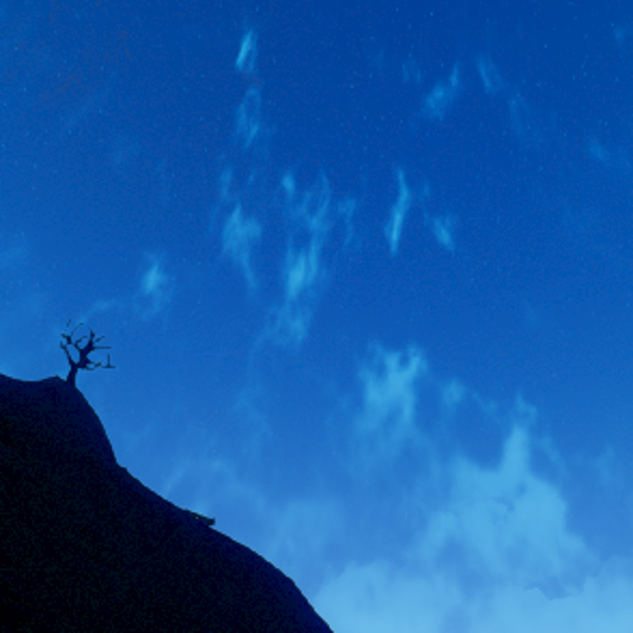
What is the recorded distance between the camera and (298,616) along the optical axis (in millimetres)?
19078

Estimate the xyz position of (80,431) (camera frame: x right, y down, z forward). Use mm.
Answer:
(-9063, 4541, 27005)

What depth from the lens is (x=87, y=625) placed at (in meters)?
13.9

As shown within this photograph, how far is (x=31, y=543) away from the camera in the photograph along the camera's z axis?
13.8 meters

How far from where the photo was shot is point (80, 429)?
27151 mm

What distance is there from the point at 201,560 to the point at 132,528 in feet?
8.50

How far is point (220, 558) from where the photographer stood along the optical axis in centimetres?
1972

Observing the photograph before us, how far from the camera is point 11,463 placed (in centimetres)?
1467

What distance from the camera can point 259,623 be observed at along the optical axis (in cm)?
1803

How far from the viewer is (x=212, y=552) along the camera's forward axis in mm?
19819

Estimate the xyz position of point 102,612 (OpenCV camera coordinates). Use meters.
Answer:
(-4.51, 6.31, 14.60)

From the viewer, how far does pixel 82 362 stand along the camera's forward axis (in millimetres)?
33525

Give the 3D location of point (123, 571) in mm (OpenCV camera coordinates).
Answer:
(-4496, 6037, 16194)
